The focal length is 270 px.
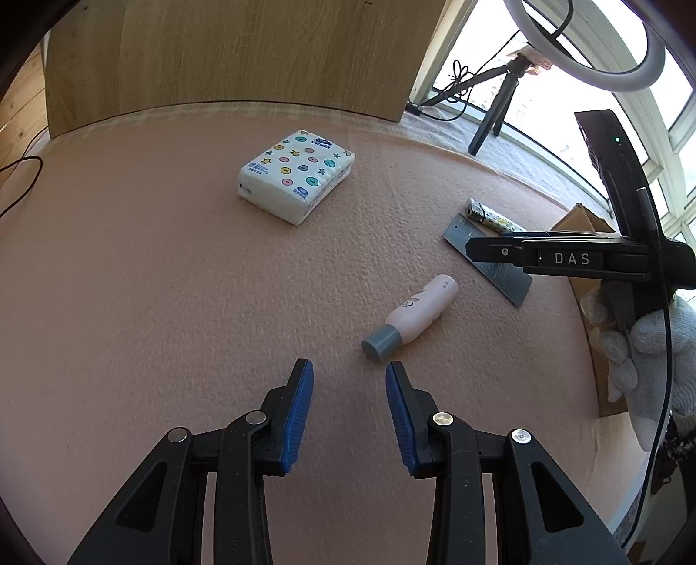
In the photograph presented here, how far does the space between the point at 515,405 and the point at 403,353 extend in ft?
0.33

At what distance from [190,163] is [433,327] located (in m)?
0.23

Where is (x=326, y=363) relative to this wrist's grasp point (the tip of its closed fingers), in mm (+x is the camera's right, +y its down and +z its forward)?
(-12, 0, 7)

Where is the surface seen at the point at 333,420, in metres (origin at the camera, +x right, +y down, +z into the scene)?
(-0.008, 0.063, 0.126)

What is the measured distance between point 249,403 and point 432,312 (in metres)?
0.11

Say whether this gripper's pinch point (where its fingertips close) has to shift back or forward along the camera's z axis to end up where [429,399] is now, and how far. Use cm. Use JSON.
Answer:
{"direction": "back", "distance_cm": 4.0}

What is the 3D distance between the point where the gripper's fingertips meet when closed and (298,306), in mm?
44

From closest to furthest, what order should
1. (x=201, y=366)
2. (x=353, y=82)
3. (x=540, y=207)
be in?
(x=201, y=366) → (x=353, y=82) → (x=540, y=207)

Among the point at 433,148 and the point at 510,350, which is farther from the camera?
the point at 433,148

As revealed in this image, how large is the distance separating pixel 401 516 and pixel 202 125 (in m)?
0.36

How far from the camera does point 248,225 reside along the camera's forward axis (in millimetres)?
163

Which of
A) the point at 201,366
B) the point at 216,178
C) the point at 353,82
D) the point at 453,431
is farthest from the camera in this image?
the point at 353,82

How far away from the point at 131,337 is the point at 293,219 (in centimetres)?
12.4

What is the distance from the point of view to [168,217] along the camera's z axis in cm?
14.9

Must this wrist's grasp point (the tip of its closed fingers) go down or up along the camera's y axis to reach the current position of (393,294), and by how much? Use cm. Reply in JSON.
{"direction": "up", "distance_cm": 3.6}

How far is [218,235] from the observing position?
0.504 ft

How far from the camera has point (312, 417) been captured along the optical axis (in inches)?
4.87

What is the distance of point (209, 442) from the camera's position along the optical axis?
0.07m

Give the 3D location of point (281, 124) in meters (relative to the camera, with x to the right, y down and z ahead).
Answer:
(-0.069, -0.176, 0.227)

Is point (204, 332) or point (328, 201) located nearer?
point (204, 332)

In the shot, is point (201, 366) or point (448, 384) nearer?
point (201, 366)

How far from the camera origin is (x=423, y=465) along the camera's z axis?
2.54 inches

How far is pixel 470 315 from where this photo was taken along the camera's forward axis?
17.8 centimetres

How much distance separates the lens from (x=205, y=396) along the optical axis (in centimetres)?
11.3

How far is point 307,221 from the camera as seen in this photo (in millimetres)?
176

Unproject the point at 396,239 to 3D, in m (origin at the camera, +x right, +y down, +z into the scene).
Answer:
(0.034, -0.041, 0.189)

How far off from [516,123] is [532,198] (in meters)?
0.29
